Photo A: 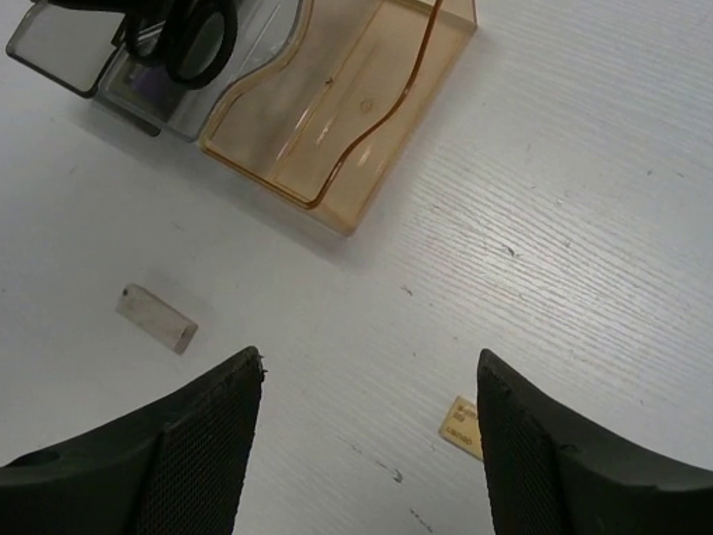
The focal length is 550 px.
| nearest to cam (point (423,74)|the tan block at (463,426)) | the tan block at (463,426) |
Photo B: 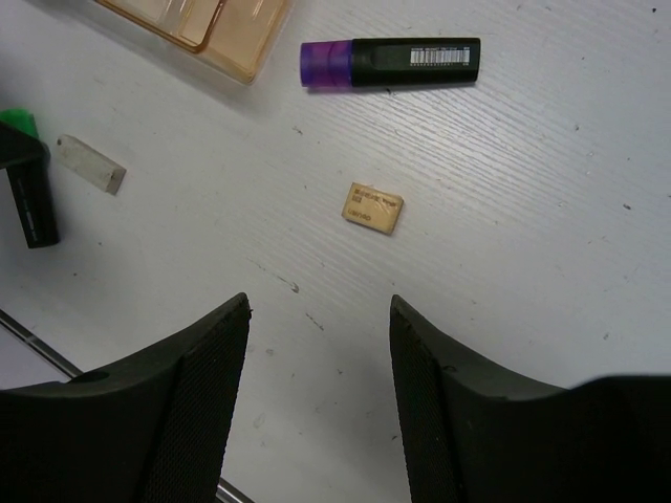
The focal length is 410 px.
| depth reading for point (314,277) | 10.7 inches |
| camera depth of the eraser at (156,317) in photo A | 13.8 inches |
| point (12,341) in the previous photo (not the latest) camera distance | 15.5 inches |
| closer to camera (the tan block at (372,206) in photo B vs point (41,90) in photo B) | the tan block at (372,206) in photo B |
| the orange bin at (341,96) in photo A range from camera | 14.0 inches |
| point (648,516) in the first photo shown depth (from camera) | 1.9 inches |
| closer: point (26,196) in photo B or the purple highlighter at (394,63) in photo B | the purple highlighter at (394,63) in photo B |
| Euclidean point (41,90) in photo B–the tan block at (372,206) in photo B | 10.9 inches |
